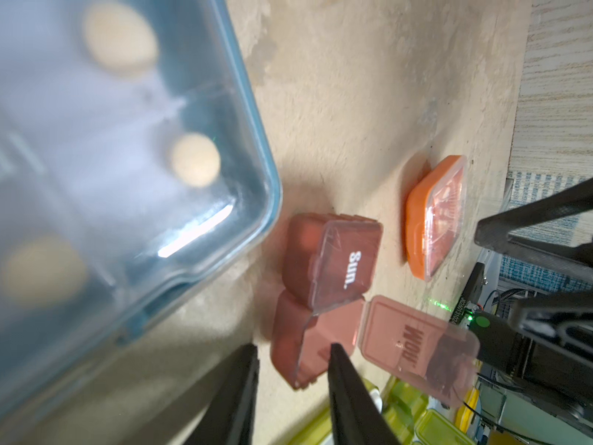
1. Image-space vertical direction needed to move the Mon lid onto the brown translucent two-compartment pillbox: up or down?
up
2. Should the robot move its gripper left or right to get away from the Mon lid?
left
